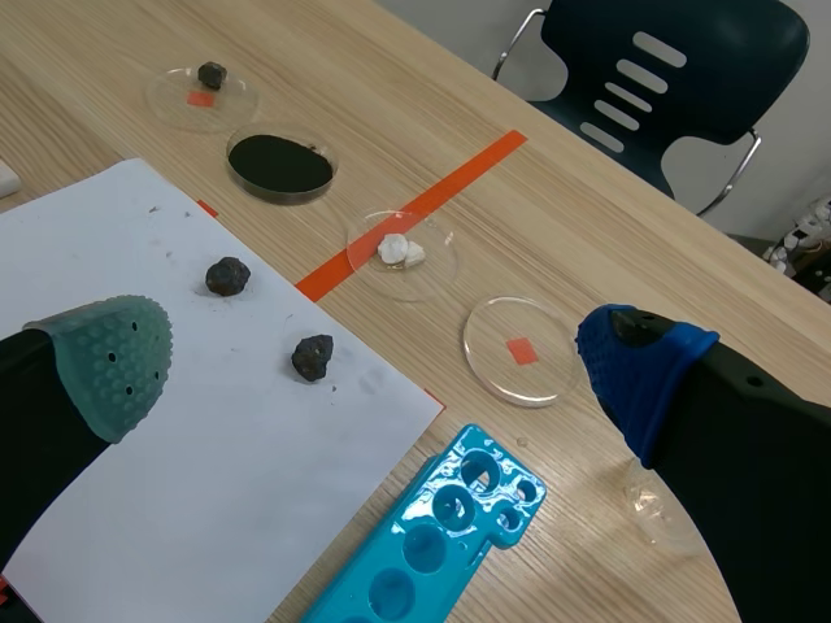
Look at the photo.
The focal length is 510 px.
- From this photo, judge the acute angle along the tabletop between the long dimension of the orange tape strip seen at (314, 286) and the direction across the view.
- 52°
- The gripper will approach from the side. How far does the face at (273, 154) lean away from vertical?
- 87°
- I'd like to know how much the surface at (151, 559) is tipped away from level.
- 1°
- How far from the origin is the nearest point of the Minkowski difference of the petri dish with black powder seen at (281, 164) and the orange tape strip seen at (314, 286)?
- 0.05 m
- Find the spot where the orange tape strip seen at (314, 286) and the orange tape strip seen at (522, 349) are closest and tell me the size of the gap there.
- 0.12 m
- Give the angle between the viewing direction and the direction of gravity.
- 37°
